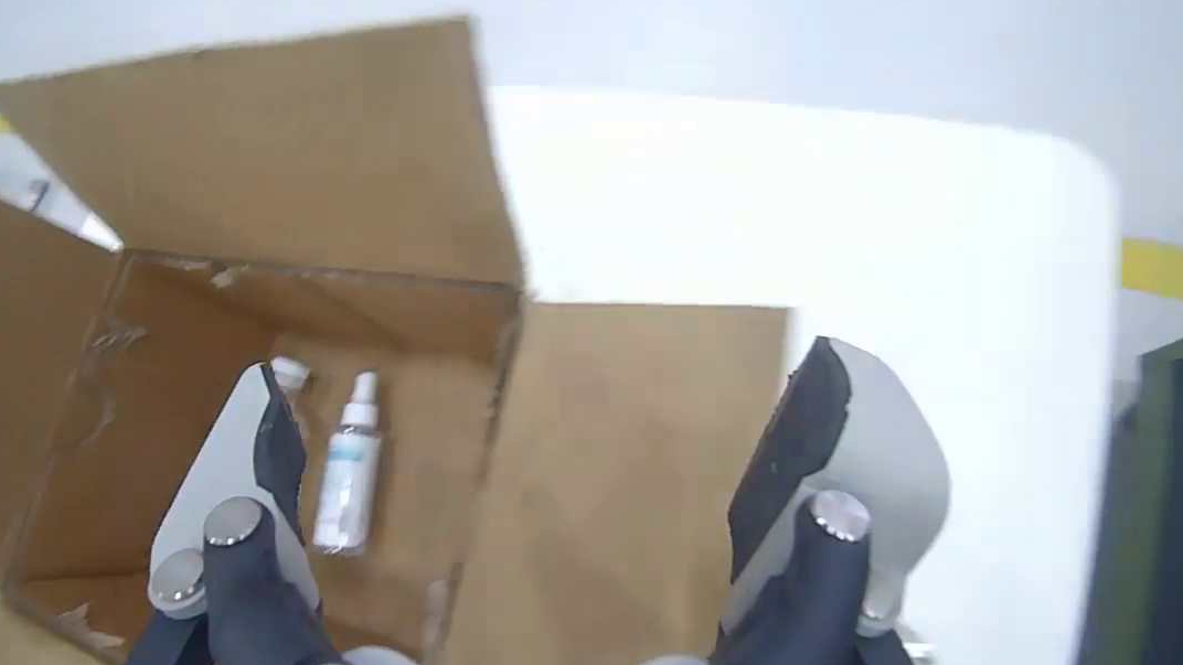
1. Jaw opening for the spray bottle at pixel (351, 470)? Answer in a sentence.
To fit around the spray bottle at pixel (351, 470), the fingers should spread 41 millimeters.
2. How much length does the spray bottle at pixel (351, 470) have? Answer in a sentence.
The longest side of the spray bottle at pixel (351, 470) is approximately 140 millimeters.
3. What's the z-distance of the spray bottle at pixel (351, 470) from the camera? Answer in a sentence.
Along the camera's viewing axis, the spray bottle at pixel (351, 470) is 407 millimeters out.
